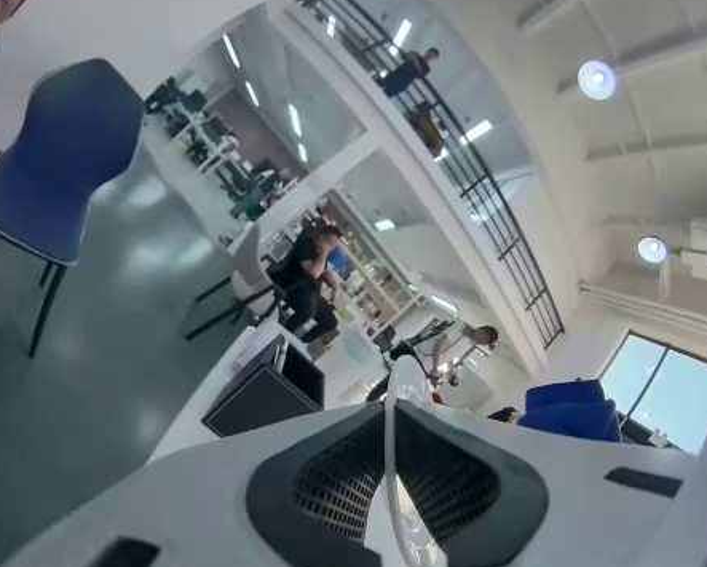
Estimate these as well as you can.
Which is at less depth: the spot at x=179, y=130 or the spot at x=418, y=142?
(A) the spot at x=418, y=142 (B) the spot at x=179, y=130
A
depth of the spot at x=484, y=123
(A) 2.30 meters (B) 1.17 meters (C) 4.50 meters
C
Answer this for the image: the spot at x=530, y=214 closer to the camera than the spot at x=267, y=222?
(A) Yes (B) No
B
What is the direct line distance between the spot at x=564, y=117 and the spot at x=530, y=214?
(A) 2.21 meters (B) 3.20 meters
A
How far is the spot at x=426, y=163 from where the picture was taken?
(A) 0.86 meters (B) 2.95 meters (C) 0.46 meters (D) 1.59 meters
B
